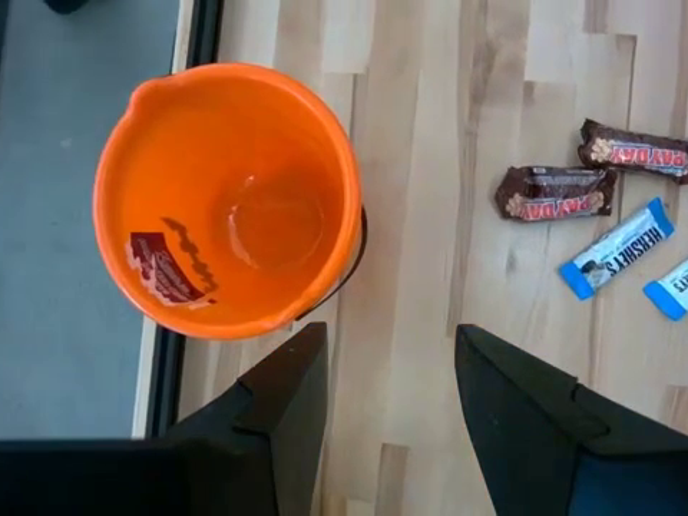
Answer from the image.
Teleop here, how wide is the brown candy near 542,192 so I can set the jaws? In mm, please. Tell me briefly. From the image, the width of the brown candy near 542,192 is estimated at 40 mm.
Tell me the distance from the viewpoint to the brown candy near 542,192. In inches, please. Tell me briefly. In camera coordinates, the brown candy near 542,192 has a depth of 14.5 in.
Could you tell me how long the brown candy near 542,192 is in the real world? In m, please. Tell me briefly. A ruler laid along the brown candy near 542,192 would read about 0.091 m.
